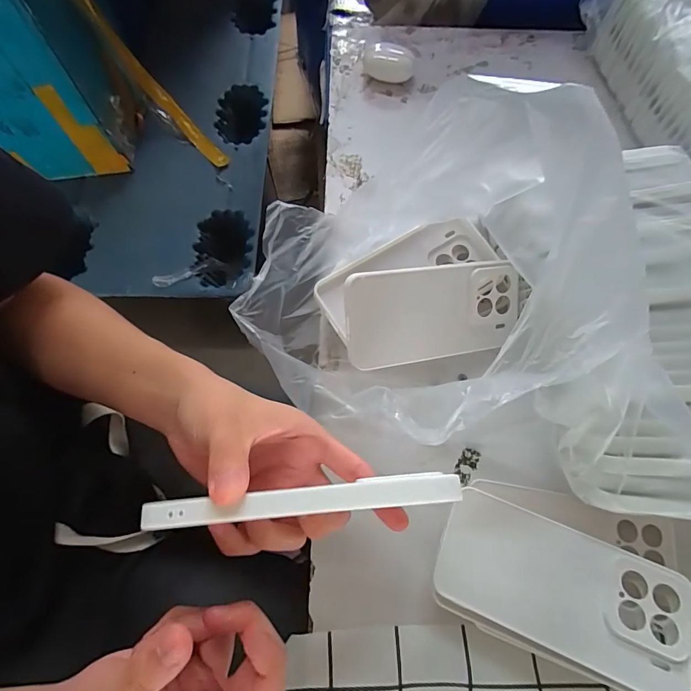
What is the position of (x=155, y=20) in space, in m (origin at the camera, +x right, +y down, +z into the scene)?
(-0.569, -0.972, 1.197)

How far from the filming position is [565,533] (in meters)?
0.273

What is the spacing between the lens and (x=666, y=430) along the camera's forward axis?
262 millimetres

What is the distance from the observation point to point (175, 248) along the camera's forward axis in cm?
103.7

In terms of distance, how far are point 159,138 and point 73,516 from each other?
1.112m

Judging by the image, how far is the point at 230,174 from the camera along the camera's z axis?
110.1cm

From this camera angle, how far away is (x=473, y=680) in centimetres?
27.1

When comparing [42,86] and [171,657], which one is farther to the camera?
[42,86]

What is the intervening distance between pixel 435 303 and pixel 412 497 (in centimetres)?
17.9

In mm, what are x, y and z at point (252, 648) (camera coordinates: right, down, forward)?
(-45, 148, 195)

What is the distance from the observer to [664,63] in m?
0.378

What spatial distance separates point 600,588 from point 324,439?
0.661ft

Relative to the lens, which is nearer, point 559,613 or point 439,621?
point 559,613

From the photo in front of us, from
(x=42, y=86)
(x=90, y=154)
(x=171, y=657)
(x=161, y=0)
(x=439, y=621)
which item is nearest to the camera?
(x=171, y=657)

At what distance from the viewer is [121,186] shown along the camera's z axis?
1.102m

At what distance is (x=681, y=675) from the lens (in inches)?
9.26

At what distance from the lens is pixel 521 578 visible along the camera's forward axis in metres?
0.262

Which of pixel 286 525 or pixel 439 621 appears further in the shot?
pixel 439 621

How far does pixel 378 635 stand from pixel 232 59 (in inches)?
58.18

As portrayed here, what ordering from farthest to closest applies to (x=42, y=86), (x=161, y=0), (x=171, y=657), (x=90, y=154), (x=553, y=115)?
1. (x=161, y=0)
2. (x=90, y=154)
3. (x=42, y=86)
4. (x=553, y=115)
5. (x=171, y=657)

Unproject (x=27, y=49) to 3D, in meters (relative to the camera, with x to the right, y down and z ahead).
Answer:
(-0.625, -0.583, 0.787)

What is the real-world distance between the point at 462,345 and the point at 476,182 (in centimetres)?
12.9

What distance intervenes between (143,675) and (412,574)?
189 mm
